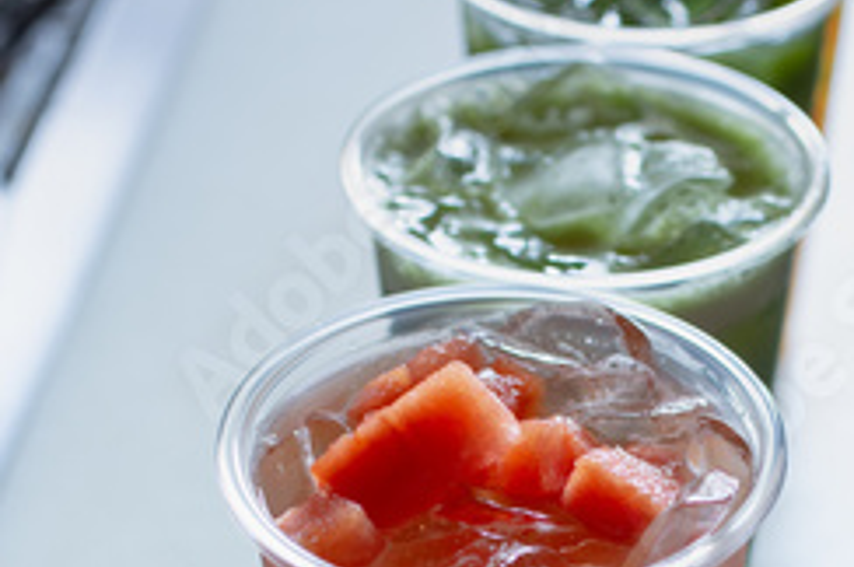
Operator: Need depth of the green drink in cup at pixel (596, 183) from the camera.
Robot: 25.4 in
